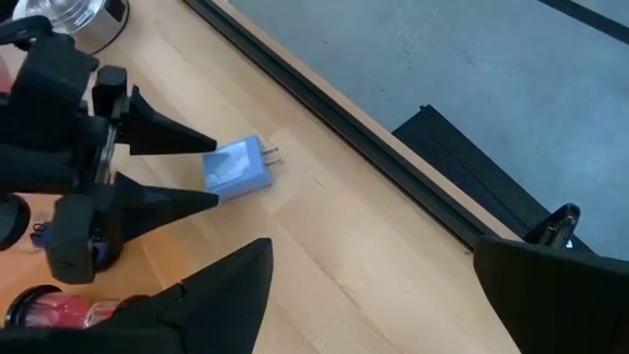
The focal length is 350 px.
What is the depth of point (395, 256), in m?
0.302
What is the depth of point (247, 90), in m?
0.389
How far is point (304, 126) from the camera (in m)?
0.362
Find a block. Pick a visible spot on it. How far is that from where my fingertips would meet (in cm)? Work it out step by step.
Where the fingertips would meet: pixel (377, 254), depth ≈ 10.9 cm
Block: pixel (234, 171), depth ≈ 32.3 cm
Forward = object depth - fingertip depth = 32.3 - 10.9 = 21.4 cm
Right of the fingertips ≈ -11.1 cm
Down from the fingertips ≈ -3.9 cm
Total distance = √(forward² + right² + down²) = √(21.4² + (-11.1)² + (-3.9)²) = 24.4 cm
